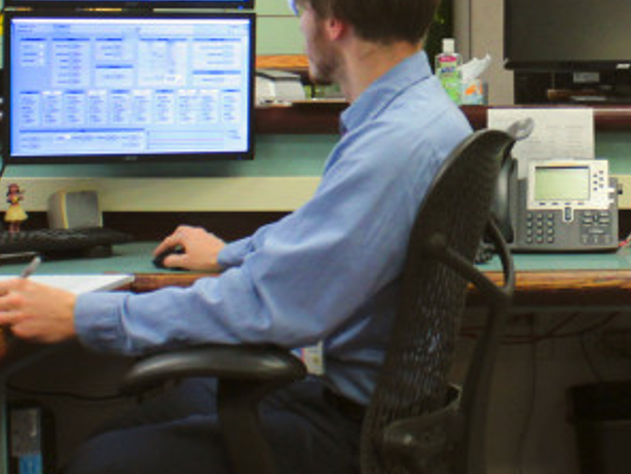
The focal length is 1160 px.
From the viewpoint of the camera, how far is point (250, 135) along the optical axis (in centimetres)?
225

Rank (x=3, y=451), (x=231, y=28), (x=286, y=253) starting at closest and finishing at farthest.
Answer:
(x=286, y=253) → (x=3, y=451) → (x=231, y=28)

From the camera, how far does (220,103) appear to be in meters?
2.23

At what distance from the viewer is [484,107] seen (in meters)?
2.32

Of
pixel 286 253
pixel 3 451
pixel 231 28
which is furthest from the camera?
pixel 231 28

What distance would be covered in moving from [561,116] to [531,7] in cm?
45

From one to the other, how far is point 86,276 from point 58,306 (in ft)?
1.29

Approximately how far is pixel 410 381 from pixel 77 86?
1.05 meters

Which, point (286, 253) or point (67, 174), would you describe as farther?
point (67, 174)

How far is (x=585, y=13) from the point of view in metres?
2.57

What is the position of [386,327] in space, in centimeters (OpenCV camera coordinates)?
(9, 11, 145)

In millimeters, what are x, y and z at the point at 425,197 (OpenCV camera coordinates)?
(125, -45, 1309)

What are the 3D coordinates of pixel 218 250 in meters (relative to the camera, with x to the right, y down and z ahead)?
(-0.16, 0.02, 1.98)

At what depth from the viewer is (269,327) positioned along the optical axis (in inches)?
53.7

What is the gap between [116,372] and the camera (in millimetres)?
2485

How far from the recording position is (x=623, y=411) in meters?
2.27

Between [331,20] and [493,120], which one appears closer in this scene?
[331,20]

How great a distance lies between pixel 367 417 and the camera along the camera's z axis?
1375 millimetres

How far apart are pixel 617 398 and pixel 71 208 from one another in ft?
3.78

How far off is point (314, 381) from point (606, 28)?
1332 millimetres

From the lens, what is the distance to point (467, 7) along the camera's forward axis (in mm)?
3710

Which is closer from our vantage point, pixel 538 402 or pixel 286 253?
pixel 286 253

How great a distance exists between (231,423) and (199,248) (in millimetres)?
657
